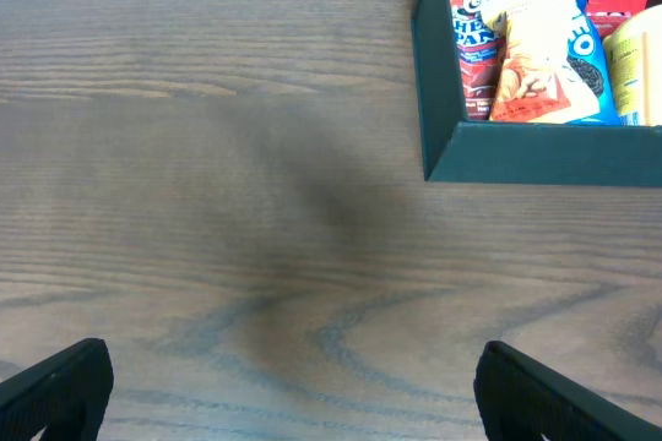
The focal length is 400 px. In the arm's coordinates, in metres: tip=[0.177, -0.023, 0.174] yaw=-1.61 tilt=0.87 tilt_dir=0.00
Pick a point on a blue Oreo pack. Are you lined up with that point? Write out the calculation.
Blue Oreo pack: pixel (585, 47)
Where the gripper would land if it went straight down: (298, 382)
Error right in the picture ≈ 0.198 m
Error up in the picture ≈ 0.213 m
Picture right, in the arm's axes = (cos(yaw), sin(yaw)) = (cos(-1.61), sin(-1.61)) = (-0.039, -0.999)
Picture up, in the arm's axes = (-sin(yaw), cos(yaw)) = (0.999, -0.039)
Move = error right * picture right + error up * picture up = 0.198 * (-0.039, -0.999) + 0.213 * (0.999, -0.039) = (0.205, -0.206) m
New position = tip + move = (0.177, -0.023) + (0.205, -0.206) = (0.382, -0.229) m
Length of the move = sqrt(0.205^2 + (-0.206)^2) = 0.291 m
Lined up (within 0.02 m)? 0.291 >= 0.02, so no
